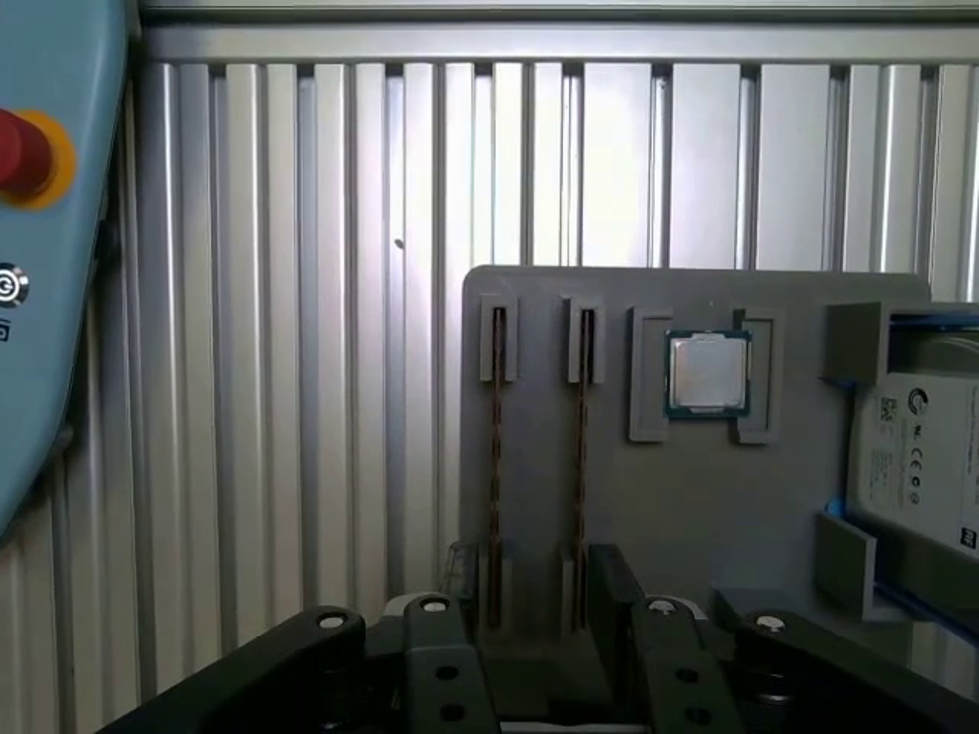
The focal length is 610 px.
**I'm curious how wide the square processor chip @ <709, 386> is. Report lengths in mm. Number only.**
35

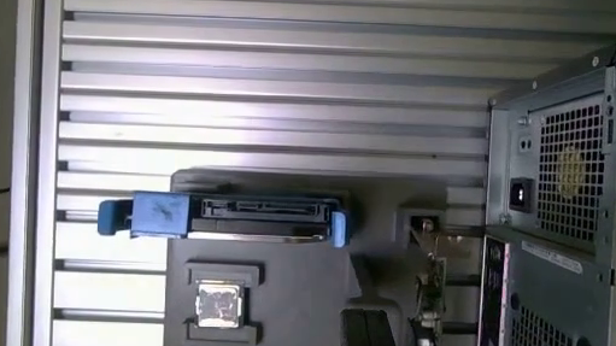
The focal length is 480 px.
**I'm curious how wide the processor chip @ <217, 301> is. Report lengths in mm. Number only.**
35

